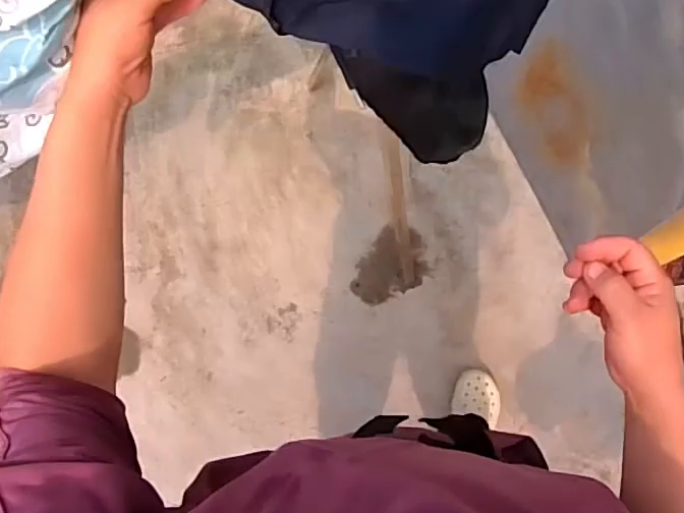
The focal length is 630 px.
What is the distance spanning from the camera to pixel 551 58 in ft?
4.313

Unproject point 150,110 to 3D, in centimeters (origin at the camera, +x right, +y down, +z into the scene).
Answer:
(-51.4, -37.6, 157.3)

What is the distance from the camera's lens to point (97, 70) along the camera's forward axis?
0.365 metres

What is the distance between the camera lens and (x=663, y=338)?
1.272 ft

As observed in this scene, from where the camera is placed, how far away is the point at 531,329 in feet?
4.717

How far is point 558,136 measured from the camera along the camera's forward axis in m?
1.367

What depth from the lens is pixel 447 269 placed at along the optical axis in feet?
4.709

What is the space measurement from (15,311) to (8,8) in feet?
0.612

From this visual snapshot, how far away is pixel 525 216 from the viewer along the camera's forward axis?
148.5cm

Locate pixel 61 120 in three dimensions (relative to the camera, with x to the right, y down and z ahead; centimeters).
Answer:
(-18.3, -8.3, 36.7)

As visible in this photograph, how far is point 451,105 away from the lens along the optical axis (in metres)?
0.616

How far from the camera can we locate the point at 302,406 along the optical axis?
138.2cm

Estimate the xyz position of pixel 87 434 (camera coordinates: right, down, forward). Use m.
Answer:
(-0.135, 0.098, 0.306)
